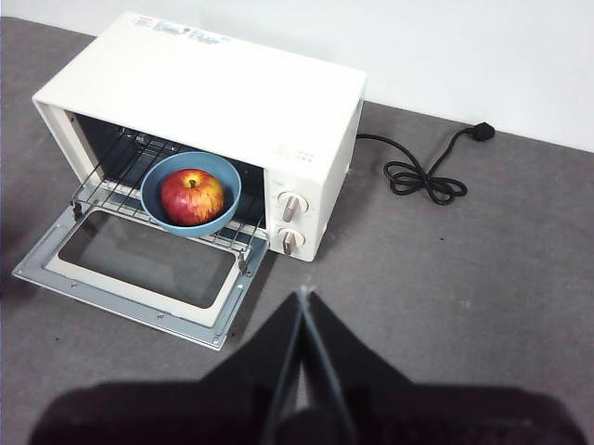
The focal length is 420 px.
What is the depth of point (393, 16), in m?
0.694
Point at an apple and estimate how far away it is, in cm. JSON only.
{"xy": [192, 199], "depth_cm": 49.1}
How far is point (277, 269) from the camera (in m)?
0.610
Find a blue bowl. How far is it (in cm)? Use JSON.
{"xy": [219, 167], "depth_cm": 54.2}
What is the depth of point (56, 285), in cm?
53.0
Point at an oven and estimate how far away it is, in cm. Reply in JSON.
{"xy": [158, 90], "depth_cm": 50.4}
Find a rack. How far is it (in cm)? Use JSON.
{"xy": [112, 190], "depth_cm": 61.3}
